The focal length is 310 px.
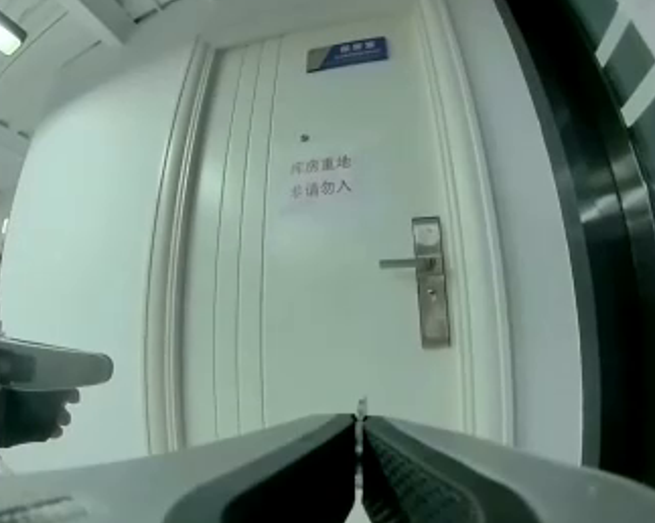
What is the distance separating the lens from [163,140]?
1.09 m

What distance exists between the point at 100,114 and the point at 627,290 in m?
2.19

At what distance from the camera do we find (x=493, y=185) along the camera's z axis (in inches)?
27.66

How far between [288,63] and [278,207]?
0.59m

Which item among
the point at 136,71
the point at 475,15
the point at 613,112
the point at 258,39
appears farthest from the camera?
the point at 136,71

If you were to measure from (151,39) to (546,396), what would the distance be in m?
2.28

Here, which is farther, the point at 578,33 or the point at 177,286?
the point at 177,286

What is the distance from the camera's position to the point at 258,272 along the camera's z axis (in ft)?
2.95

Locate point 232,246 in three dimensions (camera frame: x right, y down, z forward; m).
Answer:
(-0.299, -0.047, 0.945)

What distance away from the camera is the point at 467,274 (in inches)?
26.81

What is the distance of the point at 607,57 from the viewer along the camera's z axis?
1.525ft

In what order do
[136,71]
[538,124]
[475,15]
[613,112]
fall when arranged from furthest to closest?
[136,71], [475,15], [538,124], [613,112]

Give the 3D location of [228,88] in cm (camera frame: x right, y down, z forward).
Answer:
(-40.6, -68.5, 110.5)

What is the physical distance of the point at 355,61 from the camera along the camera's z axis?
94.7 cm

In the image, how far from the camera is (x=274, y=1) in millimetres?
1123

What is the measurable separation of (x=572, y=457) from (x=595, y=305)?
0.38 metres

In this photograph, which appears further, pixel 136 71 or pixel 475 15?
pixel 136 71

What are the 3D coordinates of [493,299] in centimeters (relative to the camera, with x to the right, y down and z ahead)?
(38.2, 8.8, 64.1)

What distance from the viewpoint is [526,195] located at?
673 mm

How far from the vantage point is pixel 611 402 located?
1.518 feet

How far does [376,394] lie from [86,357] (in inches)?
26.11

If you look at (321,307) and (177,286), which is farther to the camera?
(177,286)

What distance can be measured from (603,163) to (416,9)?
2.835 feet
